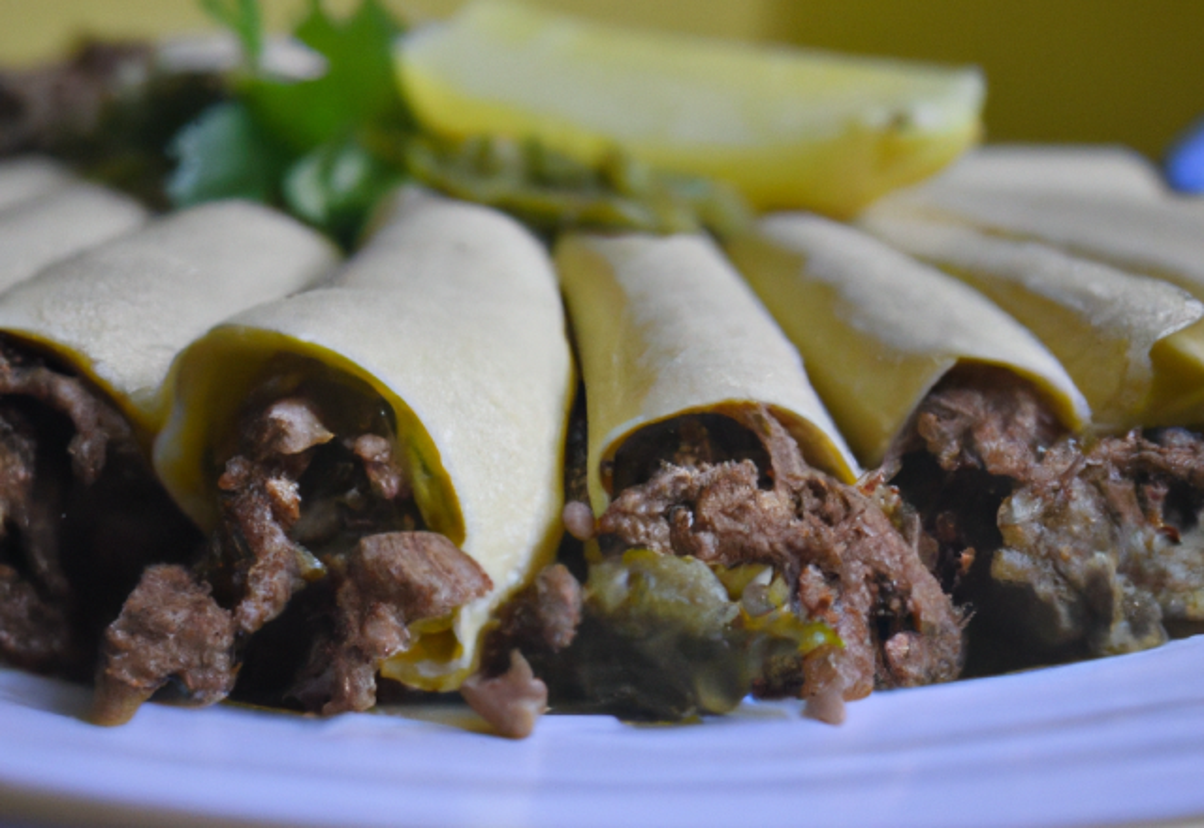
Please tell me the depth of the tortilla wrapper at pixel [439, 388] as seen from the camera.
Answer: 0.131 m
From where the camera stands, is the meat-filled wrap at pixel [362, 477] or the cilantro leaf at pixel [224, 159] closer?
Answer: the meat-filled wrap
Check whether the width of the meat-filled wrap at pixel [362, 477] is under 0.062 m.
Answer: yes
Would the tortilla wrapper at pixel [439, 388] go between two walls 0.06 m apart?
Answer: yes
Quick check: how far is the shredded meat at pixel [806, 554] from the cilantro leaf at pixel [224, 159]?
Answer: 0.126 m
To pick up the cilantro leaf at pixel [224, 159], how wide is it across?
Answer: 0.017 m
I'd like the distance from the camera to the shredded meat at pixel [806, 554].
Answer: 0.128 m
